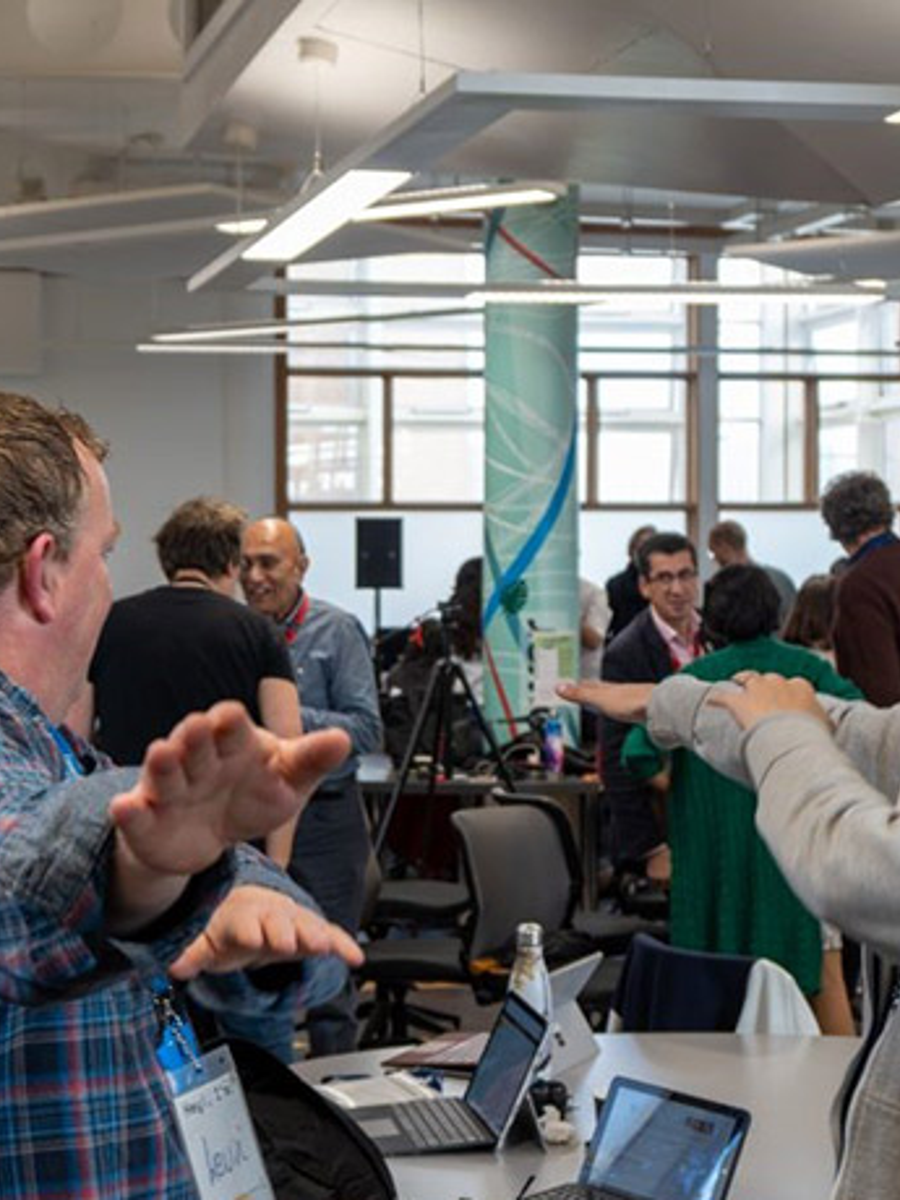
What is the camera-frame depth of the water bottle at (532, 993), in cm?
293.4
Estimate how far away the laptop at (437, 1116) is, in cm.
296.1
